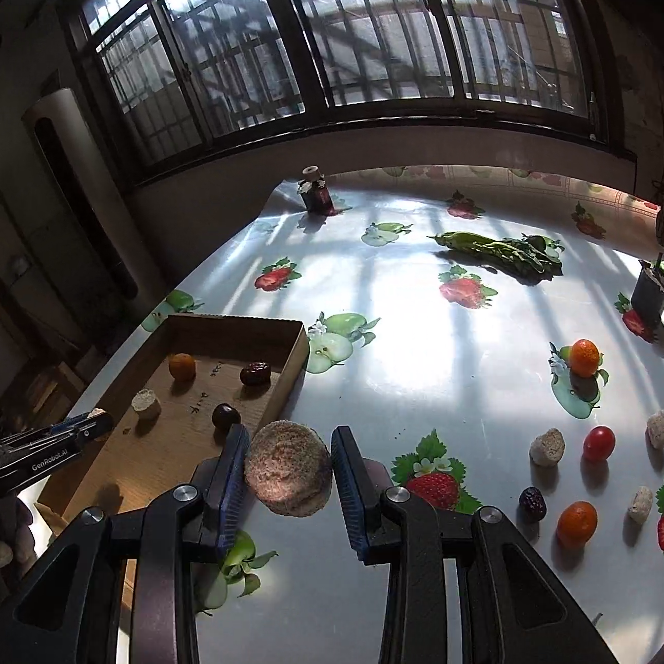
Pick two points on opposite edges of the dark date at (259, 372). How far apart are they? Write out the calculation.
True span ≈ 3.1 cm
Opposite edges: (240, 376), (271, 371)
Apparent span = √((271 − 240)² + (376 − 371)²) = 31 px
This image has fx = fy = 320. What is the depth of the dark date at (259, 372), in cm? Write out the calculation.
Distance from the camera = focal length × true span / apparent span = 320 × 3.1 / 31 = 32.0 cm
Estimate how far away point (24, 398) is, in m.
0.992
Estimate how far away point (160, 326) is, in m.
0.388
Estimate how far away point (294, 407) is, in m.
0.284
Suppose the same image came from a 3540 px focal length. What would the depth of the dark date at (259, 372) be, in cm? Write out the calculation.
Distance from the camera = focal length × true span / apparent span = 3540 × 3.1 / 31 = 354.0 cm
